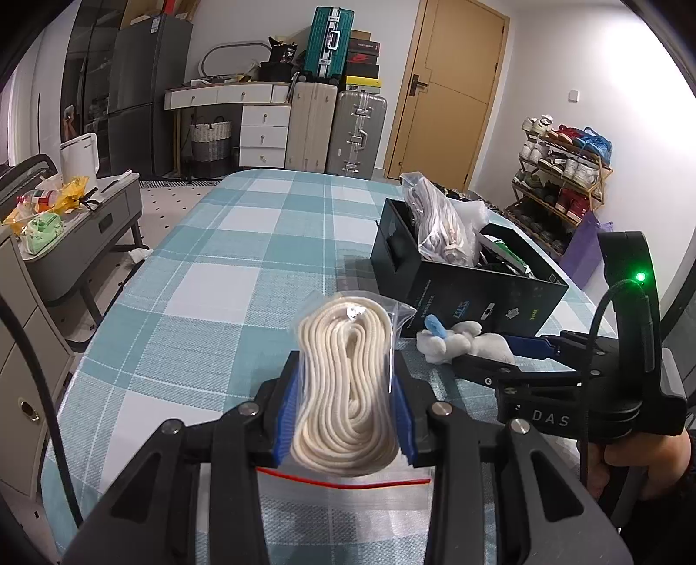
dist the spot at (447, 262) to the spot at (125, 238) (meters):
1.43
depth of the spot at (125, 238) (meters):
0.97
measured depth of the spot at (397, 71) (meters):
1.69
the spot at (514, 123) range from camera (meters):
1.69
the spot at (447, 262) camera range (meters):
0.19
